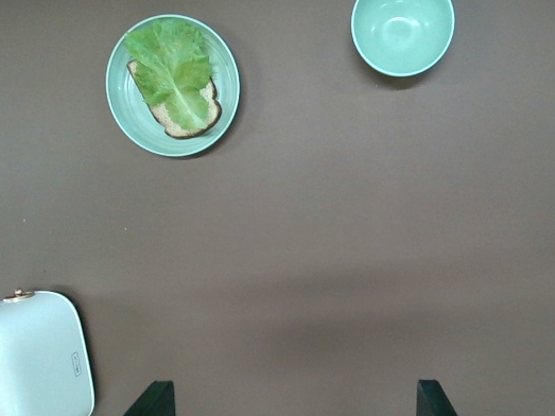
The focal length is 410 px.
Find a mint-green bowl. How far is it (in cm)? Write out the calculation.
Location: (402, 12)
Opposite edges: (351, 25), (453, 25)
Apparent size = 453 - 351 = 102 px
Physical size ≈ 13.4 cm
Distance from the camera = focal length × physical size / apparent size = 410 × 13.4 / 102 = 53.9 cm
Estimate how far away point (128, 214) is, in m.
0.650
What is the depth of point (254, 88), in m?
0.611
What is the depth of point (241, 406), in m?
0.686
